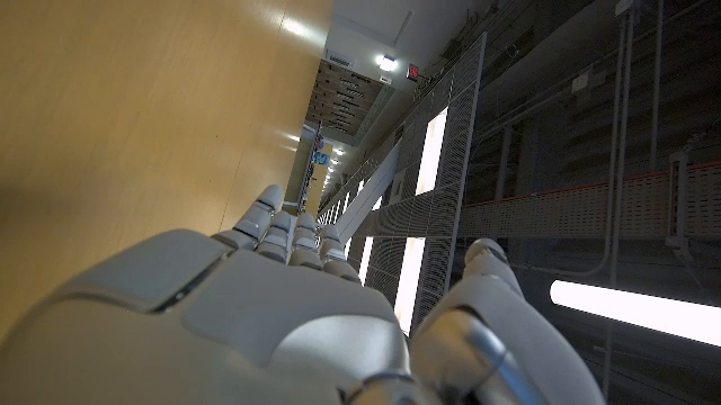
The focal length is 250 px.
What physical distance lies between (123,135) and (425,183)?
151.40 inches

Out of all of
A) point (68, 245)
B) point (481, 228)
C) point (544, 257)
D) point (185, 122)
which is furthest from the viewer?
point (481, 228)

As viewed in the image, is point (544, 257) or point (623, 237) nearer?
point (623, 237)

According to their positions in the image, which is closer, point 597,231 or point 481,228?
point 597,231

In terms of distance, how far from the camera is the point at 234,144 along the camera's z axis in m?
0.331

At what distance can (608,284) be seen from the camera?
4.911ft

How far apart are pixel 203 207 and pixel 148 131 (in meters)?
0.128

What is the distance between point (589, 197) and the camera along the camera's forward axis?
168.5 centimetres

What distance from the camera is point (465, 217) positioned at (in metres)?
2.951

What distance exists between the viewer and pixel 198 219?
0.279 metres

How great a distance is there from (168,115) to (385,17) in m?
5.391

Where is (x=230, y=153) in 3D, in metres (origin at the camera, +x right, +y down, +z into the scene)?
(-0.161, -0.066, 0.321)

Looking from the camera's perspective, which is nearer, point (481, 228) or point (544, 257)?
point (544, 257)

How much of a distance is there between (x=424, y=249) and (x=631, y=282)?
193.6 centimetres

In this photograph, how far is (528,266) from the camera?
2016 millimetres

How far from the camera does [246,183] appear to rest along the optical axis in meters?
0.426

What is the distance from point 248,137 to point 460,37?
18.340ft

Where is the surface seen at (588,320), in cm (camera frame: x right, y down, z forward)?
(172.5, 76.4, 184.8)

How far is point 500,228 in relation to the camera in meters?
2.394

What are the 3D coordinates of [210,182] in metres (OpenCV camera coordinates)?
(-0.165, -0.027, 0.282)

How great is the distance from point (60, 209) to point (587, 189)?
2353 mm

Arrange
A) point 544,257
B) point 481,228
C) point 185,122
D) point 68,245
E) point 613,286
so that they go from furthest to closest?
point 481,228
point 544,257
point 613,286
point 185,122
point 68,245

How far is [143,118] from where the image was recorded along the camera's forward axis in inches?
6.37
